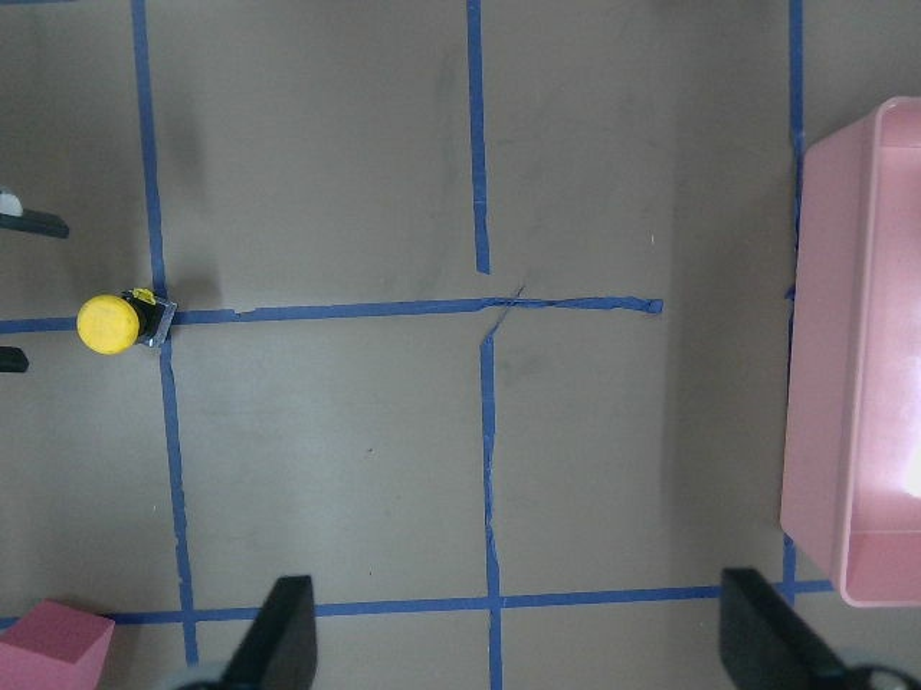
Q: would the yellow cap be more than 28 mm across
(A) Yes
(B) No
A: (A) Yes
Q: What's the depth to the yellow cap?
(A) 756 mm
(B) 239 mm
(C) 134 mm
(D) 425 mm
A: (D) 425 mm
